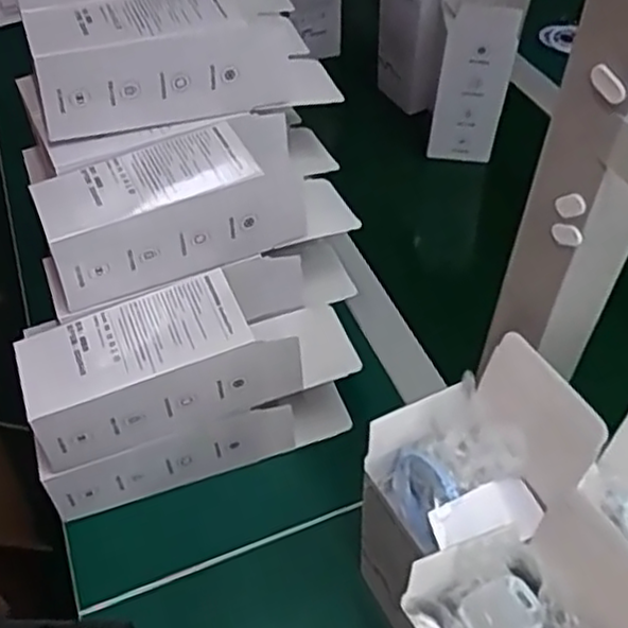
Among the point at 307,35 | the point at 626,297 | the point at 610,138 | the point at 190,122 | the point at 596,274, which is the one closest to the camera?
the point at 610,138

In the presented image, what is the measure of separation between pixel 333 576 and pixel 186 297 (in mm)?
234

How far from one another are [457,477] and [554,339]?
90 mm

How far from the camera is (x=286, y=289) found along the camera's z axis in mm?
588

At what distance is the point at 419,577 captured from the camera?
1.241ft

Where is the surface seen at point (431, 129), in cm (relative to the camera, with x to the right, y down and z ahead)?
(13.2, -20.9, 81.1)

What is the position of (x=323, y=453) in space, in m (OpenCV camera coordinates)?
(0.006, 0.113, 0.614)

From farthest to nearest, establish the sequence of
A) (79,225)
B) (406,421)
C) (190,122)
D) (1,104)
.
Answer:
(1,104), (190,122), (79,225), (406,421)

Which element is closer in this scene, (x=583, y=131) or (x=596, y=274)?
(x=583, y=131)

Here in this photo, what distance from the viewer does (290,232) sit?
55.9 cm

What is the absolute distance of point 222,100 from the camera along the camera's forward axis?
0.546 metres

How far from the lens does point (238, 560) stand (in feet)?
1.846

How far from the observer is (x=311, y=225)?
22.69 inches

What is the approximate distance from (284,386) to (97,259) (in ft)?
0.558

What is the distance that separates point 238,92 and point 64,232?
0.179m

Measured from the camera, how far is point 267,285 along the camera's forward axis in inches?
22.84

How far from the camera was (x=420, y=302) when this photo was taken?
3.053ft

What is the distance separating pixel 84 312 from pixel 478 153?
1.661 ft

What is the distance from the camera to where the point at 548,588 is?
1.234ft

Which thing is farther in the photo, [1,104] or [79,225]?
[1,104]

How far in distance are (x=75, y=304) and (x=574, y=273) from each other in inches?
13.13

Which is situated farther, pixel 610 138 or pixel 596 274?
pixel 596 274

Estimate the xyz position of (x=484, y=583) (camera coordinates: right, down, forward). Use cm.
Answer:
(8.5, 13.6, 39.8)
